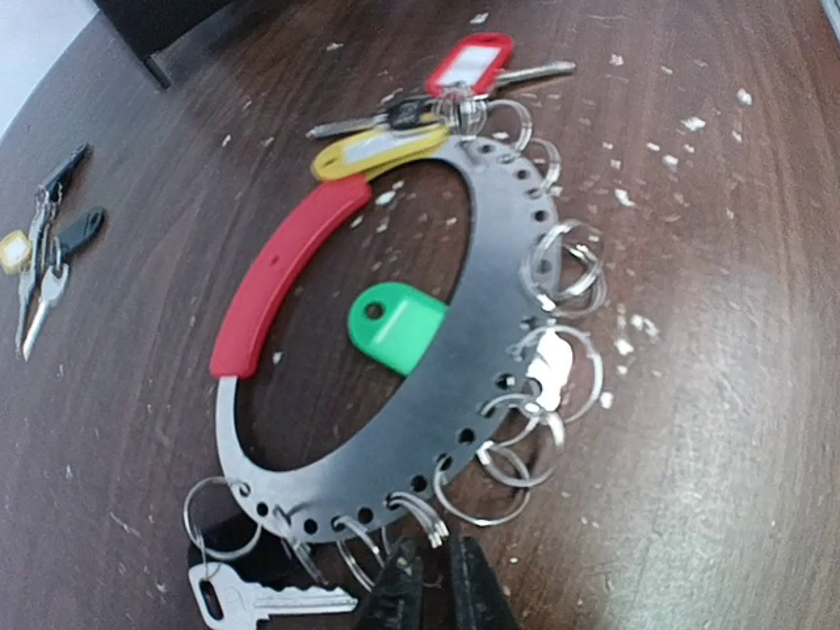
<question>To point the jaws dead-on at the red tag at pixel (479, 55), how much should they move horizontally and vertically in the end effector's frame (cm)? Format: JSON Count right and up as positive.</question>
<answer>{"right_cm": 1.5, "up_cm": 12.0}</answer>
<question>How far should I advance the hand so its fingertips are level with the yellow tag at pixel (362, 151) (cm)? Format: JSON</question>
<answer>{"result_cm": 9.4}</answer>
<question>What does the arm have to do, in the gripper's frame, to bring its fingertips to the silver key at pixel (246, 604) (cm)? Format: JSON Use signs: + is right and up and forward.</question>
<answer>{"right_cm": -5.5, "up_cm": -3.0, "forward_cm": -0.3}</answer>
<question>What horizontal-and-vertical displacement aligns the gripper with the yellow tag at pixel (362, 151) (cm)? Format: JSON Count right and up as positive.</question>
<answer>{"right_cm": -2.7, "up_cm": 8.2}</answer>
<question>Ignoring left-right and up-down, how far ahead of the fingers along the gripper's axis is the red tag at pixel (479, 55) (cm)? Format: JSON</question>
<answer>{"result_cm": 11.8}</answer>
